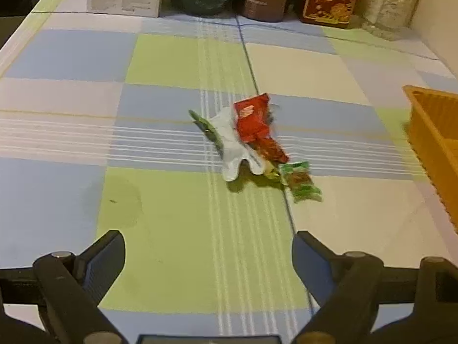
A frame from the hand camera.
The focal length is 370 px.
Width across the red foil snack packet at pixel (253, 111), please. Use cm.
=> 3.8 cm
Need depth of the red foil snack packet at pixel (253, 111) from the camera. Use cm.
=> 40.4 cm
